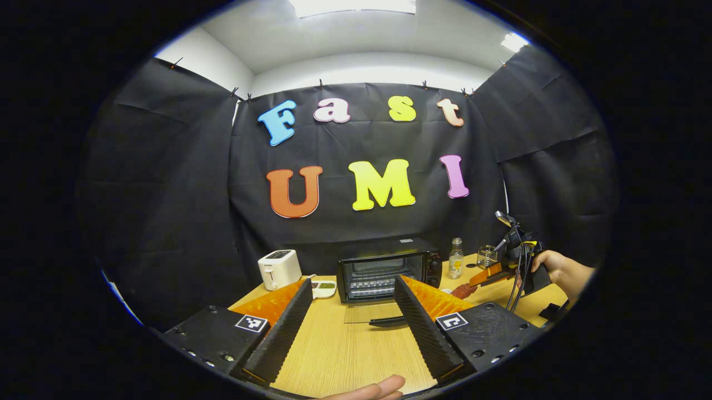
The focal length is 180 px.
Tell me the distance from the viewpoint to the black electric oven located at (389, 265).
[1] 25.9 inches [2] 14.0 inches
1
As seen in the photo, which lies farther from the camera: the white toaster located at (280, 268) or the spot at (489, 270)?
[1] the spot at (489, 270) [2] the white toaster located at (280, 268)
2
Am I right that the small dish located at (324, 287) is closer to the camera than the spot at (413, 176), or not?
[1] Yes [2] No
1
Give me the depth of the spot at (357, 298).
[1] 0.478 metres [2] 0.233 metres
1
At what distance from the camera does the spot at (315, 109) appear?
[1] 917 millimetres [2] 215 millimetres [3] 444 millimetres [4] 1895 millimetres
1
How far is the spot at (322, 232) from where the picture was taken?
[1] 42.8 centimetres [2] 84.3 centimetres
2
